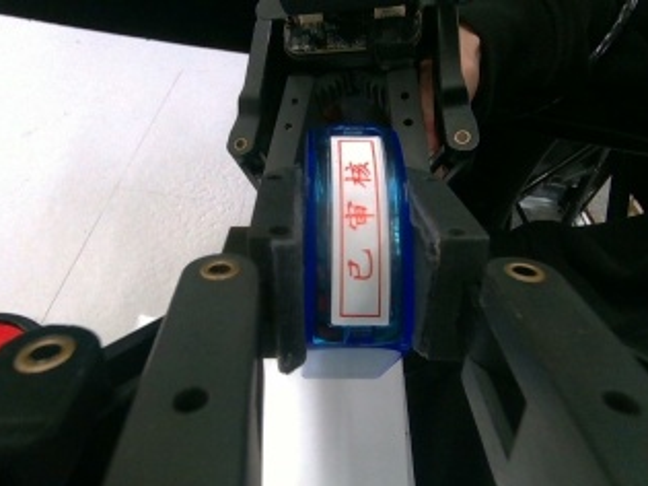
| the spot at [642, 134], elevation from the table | 6.2 centimetres |
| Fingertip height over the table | 14.7 centimetres |
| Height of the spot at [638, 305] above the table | 2.5 centimetres |
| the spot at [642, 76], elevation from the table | 11.0 centimetres |
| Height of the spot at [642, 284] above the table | 3.4 centimetres |
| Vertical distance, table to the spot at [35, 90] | 0.0 centimetres |
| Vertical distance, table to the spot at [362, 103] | 13.7 centimetres |
